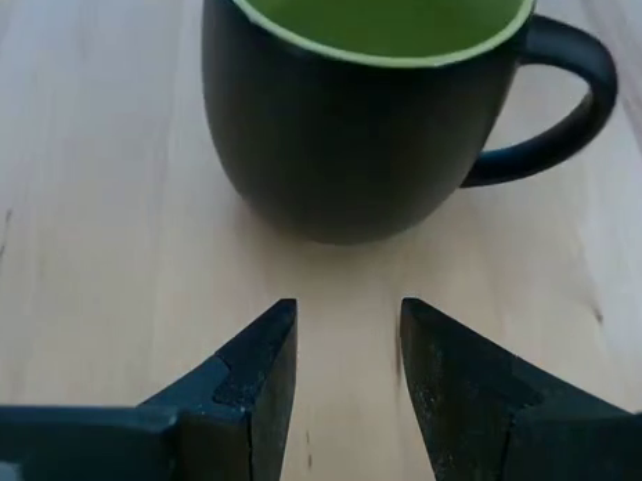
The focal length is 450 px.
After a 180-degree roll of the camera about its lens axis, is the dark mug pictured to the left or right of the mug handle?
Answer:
Right
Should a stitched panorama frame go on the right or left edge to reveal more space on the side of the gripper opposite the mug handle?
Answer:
Left
